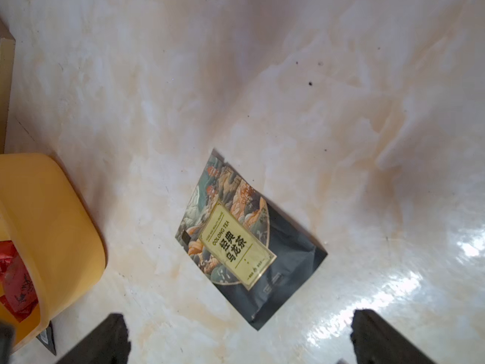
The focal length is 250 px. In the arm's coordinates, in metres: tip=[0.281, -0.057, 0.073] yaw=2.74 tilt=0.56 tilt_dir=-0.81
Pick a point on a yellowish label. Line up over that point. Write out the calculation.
Yellowish label: pixel (230, 241)
Going straight down, the gripper lands at: (293, 256)
Gap right in the image ≈ -0.045 m
Gap up in the image ≈ -0.003 m
Image right, in the arm's axes = (cos(yaw), sin(yaw)) = (cos(2.74), sin(2.74)) = (-0.920, 0.391)
Image up, in the arm's axes = (-sin(yaw), cos(yaw)) = (-0.391, -0.920)
Move = gap right × image right + gap up × image up = -0.045 × (-0.920, 0.391) + (-0.003) × (-0.391, -0.920) = (0.043, -0.015) m
Goal = tip + move = (0.281, -0.057) + (0.043, -0.015) = (0.324, -0.072) m
Length of the move = √(0.043² + (-0.015)²) = 0.046 m
Lined up before moving (within 0.02 m)? 0.046 ≥ 0.02, so no
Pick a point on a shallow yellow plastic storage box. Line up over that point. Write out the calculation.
Shallow yellow plastic storage box: pixel (11, 196)
Going straight down, the gripper lands at: (293, 256)
Gap right in the image ≈ -0.221 m
Gap up in the image ≈ 0.016 m
Image right, in the arm's axes = (cos(yaw), sin(yaw)) = (cos(2.74), sin(2.74)) = (-0.920, 0.391)
Image up, in the arm's axes = (-sin(yaw), cos(yaw)) = (-0.391, -0.920)
Move = gap right × image right + gap up × image up = -0.221 × (-0.920, 0.391) + 0.016 × (-0.391, -0.920) = (0.197, -0.101) m
Goal = tip + move = (0.281, -0.057) + (0.197, -0.101) = (0.478, -0.158) m
Length of the move = √(0.197² + (-0.101)²) = 0.221 m
Lined up before moving (within 0.02 m)? 0.221 ≥ 0.02, so no
